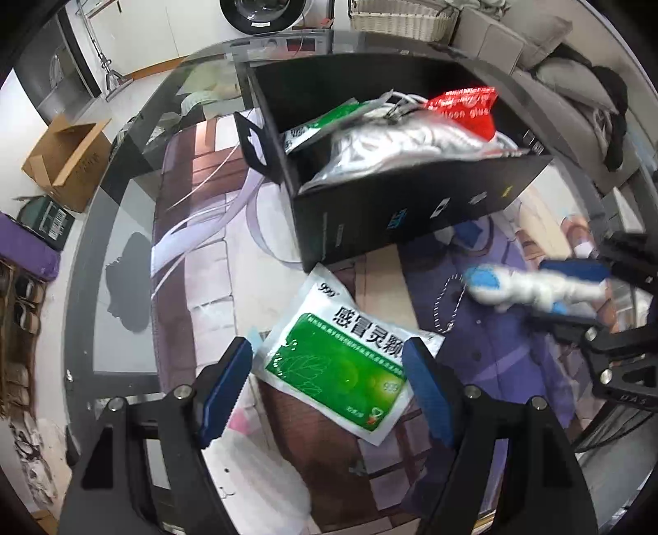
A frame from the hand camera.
Operator: What's the camera depth reading for the spot at (285, 393) (millimetres)? Return JSON.
Robot: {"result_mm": 125}
Operator: Report the depth value at the spot at (474, 247). [millimetres] Return JSON.
Robot: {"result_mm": 158}
Operator: Any idea how far the spot at (233, 193) is from the spot at (536, 264) (millimetres)? Return JSON.
Robot: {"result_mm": 246}
Operator: Which is the more distant of the spot at (474, 370) and the spot at (536, 264)? Return JSON.
Robot: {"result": "spot at (536, 264)"}
Operator: Give the depth of the spot at (208, 341) relative to the camera. [millimetres] Return JSON.
Robot: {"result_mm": 132}
Operator: Estimate the extra distance from the camera to the spot at (233, 193) compared with the spot at (329, 357). [millimetres] Return JSON.
Robot: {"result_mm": 38}
Operator: Work out how far the spot at (285, 393) is from the spot at (329, 357). [millimetres] Return JSON.
Robot: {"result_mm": 32}
